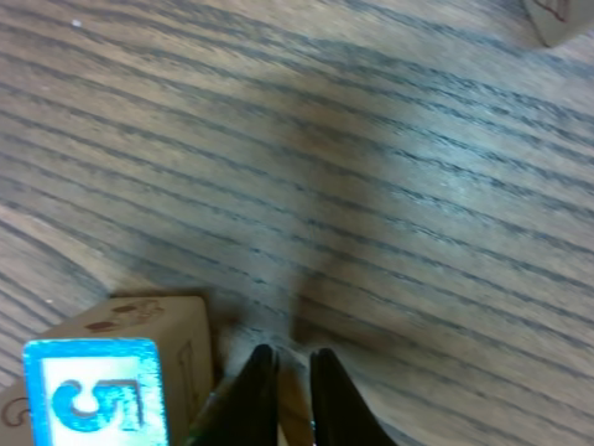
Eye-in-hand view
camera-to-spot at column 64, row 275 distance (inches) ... 4.6
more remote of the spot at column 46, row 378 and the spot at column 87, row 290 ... spot at column 87, row 290
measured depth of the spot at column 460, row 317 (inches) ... 4.1
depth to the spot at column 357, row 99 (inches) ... 4.0
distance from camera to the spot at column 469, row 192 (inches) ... 4.0
